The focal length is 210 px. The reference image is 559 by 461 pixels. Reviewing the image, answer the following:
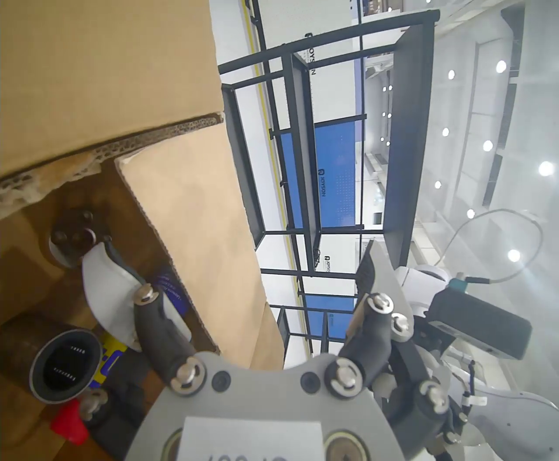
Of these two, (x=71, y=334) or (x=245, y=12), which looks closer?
(x=71, y=334)

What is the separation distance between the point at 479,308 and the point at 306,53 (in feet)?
9.400

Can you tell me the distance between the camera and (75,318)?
191 millimetres

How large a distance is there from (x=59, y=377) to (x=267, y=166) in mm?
2800

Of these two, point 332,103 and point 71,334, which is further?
point 332,103

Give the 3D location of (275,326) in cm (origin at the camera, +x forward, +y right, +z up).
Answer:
(31.5, 1.3, -14.0)

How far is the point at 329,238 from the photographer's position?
10.509 ft

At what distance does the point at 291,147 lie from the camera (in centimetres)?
276.5

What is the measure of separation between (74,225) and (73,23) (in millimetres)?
175

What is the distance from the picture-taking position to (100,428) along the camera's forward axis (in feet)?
0.204

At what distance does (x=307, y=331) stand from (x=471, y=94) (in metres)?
5.037

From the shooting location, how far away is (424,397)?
0.206 feet

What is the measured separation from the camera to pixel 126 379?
7.8 cm

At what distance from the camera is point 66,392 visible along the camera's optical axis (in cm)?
12.7

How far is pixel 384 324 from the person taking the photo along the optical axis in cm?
7.2

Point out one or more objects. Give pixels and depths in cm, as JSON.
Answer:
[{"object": "black tube", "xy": [61, 372], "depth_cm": 13.1}]

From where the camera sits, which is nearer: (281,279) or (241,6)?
(241,6)

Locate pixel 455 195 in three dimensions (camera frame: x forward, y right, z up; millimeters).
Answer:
(3899, 3686, 754)
